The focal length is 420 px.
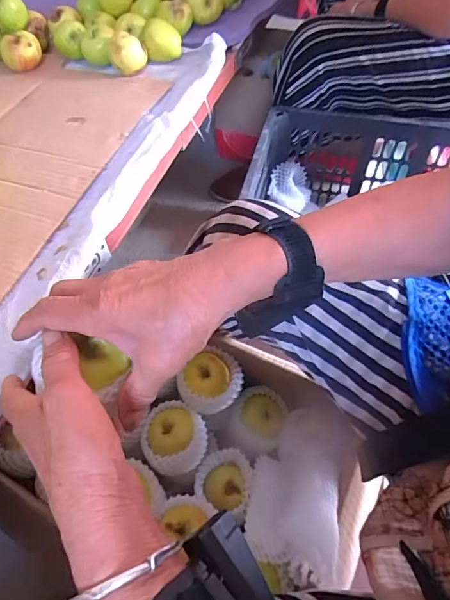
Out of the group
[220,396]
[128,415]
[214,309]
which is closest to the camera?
[214,309]

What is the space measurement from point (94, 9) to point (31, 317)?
0.639 metres

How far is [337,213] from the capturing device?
11.84 inches

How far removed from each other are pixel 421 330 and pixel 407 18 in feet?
1.951

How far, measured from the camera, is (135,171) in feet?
1.591

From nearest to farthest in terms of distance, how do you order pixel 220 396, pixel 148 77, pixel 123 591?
pixel 123 591 < pixel 220 396 < pixel 148 77

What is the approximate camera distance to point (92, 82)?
620mm

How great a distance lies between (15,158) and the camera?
1.661 feet

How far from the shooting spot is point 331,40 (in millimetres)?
671

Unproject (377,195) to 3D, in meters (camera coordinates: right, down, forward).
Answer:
(0.110, -0.076, 0.307)

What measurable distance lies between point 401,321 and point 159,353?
0.732 ft

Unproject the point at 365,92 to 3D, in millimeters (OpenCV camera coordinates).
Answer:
(245, -364, 726)

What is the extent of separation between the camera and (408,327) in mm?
372

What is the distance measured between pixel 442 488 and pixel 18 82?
73.5cm

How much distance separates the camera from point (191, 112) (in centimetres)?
57.0

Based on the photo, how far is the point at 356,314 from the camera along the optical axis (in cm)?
38.4

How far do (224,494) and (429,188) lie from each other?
0.410 metres

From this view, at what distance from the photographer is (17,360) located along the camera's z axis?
36.0cm

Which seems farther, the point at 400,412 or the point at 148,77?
the point at 148,77

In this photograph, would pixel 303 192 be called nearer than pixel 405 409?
No

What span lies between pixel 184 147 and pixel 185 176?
51.1cm

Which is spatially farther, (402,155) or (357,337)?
(402,155)

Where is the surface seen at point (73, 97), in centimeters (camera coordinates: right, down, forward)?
(-22.1, -29.6, 57.7)
